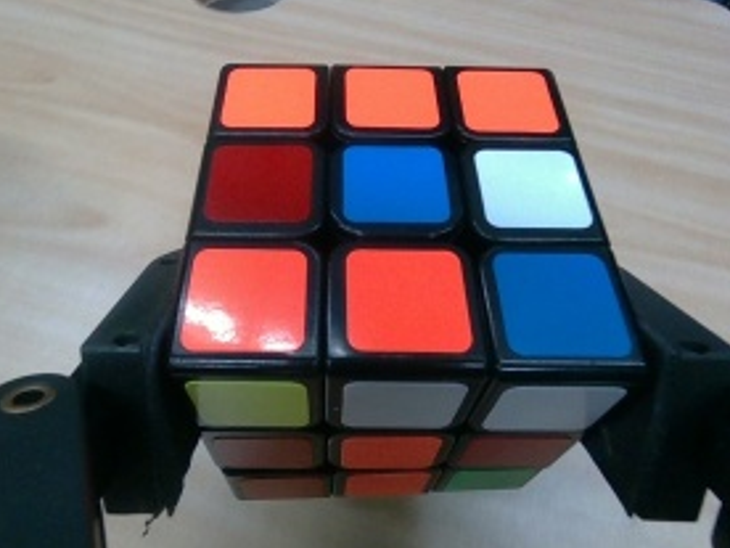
Input: How far apart are the point at (157, 221) and the point at (514, 358) in real space, point to point? Measure in inches.
Output: 6.3 inches
Input: What's the camera depth reading for the point at (112, 1)? Measure in inches.
Output: 10.9 inches
Input: How far does the camera sit from the point at (514, 358)? Measure in inches.
Output: 2.5 inches
Input: From the point at (726, 236), how far is the point at (112, 1)? Measure in inches.
Output: 11.5 inches
Input: Tell me the distance from the viewpoint to the point at (495, 78). Measure in inches.
Output: 3.5 inches
Input: Is it the case that the point at (726, 236) is closer to the camera than the point at (395, 300)?
Output: no
